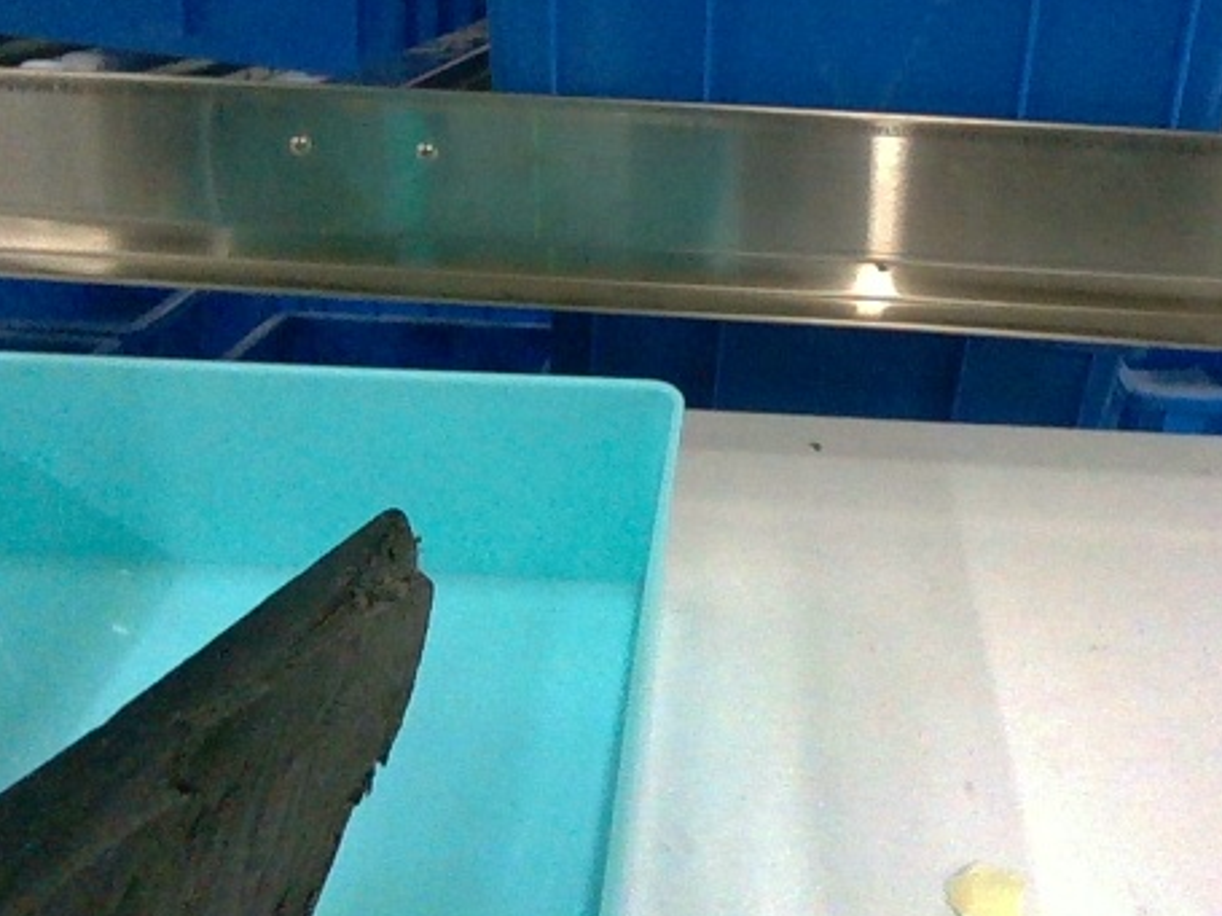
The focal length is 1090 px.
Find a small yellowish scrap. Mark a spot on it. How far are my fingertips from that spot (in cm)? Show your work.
Where the fingertips would meet: at (861, 545), depth ~ 10.1 cm
Small yellowish scrap: at (989, 893), depth ~ 35.5 cm
Forward = object depth - fingertip depth = 35.5 - 10.1 = 25.4 cm
Right of the fingertips ~ 6.5 cm
Down from the fingertips ~ 17.3 cm
Straight-line distance = sqrt(forward**2 + right**2 + down**2) = sqrt(25.4**2 + 6.5**2 + 17.3**2) = 31.4 cm
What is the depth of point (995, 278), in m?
0.472
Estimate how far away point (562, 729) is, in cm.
38.6
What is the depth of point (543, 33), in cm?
47.1
